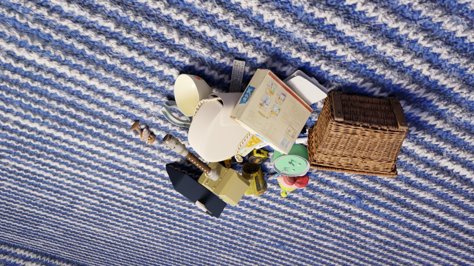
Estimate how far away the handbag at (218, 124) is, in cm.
96.4
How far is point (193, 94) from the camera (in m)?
0.93
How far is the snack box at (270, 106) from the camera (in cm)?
92.3
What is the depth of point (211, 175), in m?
1.10
